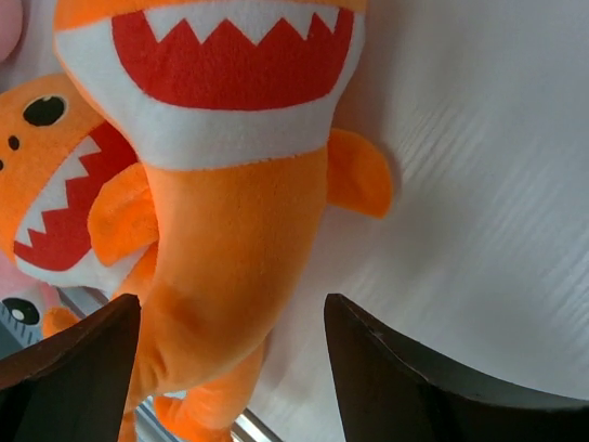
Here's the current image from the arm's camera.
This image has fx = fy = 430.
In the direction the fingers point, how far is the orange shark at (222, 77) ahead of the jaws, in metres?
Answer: around 0.043 m
